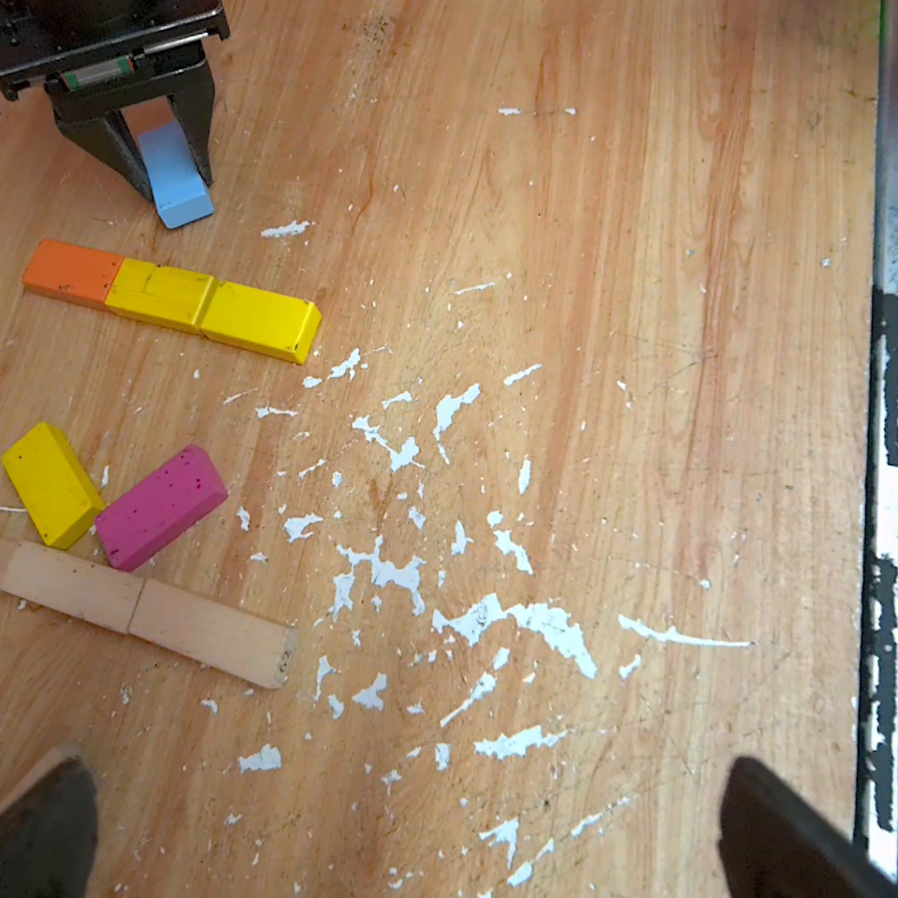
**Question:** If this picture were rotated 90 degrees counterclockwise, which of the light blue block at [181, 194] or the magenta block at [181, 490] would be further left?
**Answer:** the light blue block

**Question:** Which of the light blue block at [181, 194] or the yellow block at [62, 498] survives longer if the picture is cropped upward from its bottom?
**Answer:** the light blue block

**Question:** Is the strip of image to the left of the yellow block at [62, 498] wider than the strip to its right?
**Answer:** no

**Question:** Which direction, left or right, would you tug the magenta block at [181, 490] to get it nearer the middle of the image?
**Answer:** right

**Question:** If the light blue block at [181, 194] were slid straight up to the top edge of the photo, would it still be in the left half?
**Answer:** yes

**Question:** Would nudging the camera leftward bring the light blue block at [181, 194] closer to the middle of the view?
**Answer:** yes

